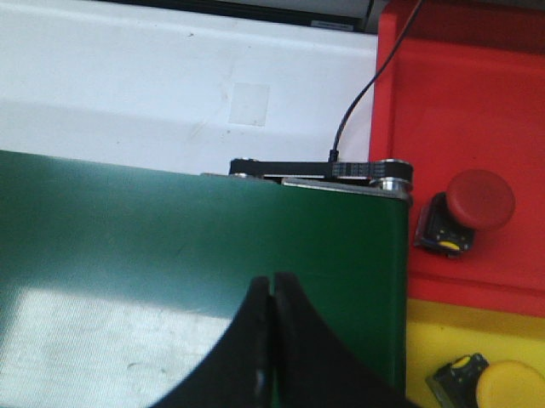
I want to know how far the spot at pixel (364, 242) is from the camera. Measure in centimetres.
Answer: 24.0 centimetres
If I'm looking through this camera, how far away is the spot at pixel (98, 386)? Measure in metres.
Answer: 0.213 metres
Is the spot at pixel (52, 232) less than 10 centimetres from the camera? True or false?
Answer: false
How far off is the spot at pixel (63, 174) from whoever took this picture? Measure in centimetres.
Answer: 25.3 centimetres
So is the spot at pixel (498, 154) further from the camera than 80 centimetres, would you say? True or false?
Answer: false
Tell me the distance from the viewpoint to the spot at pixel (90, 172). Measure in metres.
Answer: 0.254 metres
